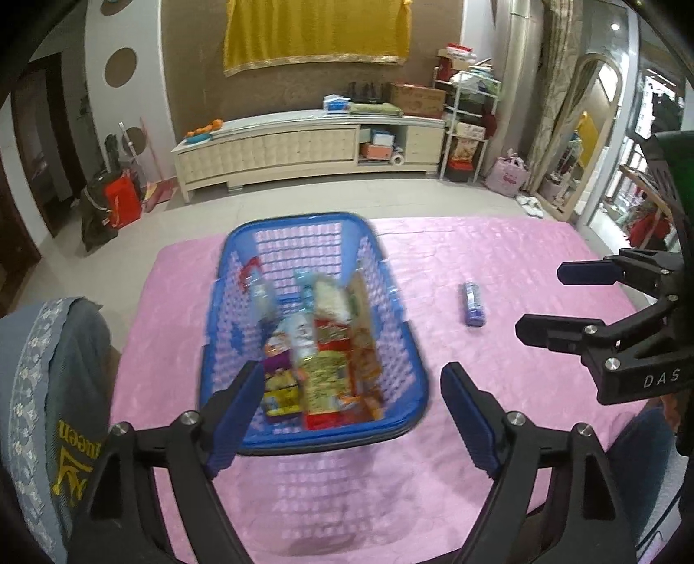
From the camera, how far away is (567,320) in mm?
103

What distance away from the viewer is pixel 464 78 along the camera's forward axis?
1102mm

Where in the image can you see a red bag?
[122, 204]

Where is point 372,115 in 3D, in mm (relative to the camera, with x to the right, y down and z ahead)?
(122, -1024, 1302)

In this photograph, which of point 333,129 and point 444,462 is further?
point 333,129

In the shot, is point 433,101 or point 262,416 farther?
point 433,101

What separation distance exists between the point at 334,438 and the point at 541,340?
142mm

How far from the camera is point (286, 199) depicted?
138.5 cm

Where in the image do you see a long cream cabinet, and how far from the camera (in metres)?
[304,148], 1.358 metres

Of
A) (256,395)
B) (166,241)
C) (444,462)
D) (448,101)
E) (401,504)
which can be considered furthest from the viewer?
(448,101)

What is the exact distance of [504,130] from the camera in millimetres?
1353

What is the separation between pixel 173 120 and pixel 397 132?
153.3 centimetres

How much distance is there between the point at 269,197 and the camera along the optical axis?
1396 mm

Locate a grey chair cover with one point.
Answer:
(48, 391)

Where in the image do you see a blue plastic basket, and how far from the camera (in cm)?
[226, 304], 24.3 cm

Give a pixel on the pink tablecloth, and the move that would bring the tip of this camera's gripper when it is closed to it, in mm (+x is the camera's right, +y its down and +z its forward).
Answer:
[499,269], offset (289, -77, 331)

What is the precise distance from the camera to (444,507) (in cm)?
20.6

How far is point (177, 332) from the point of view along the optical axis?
342mm

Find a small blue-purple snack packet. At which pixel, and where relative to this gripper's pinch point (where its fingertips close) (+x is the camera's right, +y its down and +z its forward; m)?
(474, 304), offset (0.190, -0.014, 0.249)

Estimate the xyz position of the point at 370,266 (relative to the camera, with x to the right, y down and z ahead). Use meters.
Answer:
(0.022, -0.028, 0.304)

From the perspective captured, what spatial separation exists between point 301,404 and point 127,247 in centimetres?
155.2

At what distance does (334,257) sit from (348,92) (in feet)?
5.39

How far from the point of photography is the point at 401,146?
150.3 centimetres
